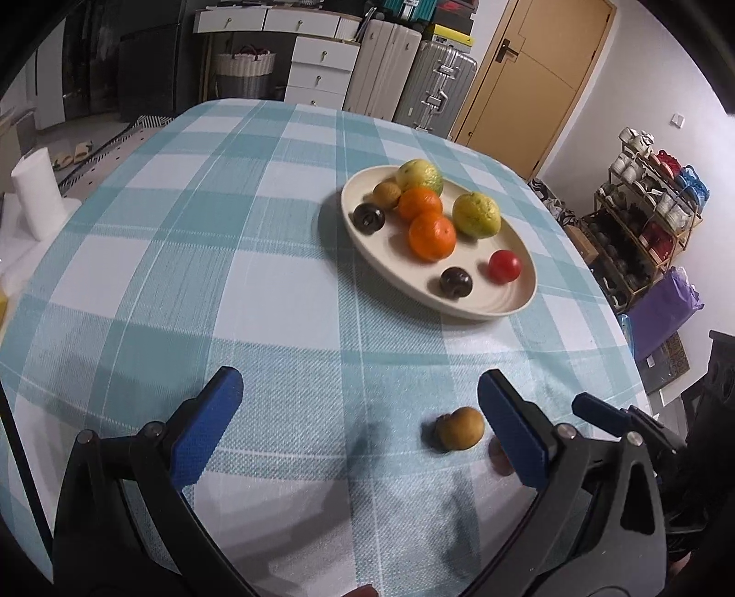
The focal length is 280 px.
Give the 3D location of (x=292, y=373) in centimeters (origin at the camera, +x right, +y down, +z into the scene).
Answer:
(-3.8, 4.8, 15.1)

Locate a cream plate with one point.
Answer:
[515, 301]

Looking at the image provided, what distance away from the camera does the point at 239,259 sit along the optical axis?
0.190 m

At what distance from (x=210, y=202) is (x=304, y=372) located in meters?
0.175

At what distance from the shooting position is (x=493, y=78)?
151.5 cm

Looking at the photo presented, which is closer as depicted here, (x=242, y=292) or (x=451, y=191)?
(x=242, y=292)

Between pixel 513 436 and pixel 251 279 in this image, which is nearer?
pixel 513 436

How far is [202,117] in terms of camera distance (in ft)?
1.117

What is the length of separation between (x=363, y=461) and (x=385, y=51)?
167.7cm

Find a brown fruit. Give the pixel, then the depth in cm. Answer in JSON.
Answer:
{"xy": [460, 427], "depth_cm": 13.0}

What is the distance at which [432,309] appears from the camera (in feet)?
0.683

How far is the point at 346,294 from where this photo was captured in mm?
196

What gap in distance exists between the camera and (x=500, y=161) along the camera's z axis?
6.823 feet

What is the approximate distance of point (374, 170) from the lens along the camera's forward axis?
27.2cm

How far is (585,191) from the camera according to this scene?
5.299 ft

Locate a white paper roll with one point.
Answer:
(37, 198)

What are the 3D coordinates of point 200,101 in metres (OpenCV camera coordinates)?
(-1.061, -1.244, 1.350)

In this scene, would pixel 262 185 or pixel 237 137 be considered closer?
pixel 262 185

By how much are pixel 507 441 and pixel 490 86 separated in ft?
7.784

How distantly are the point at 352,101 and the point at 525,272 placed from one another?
1545mm
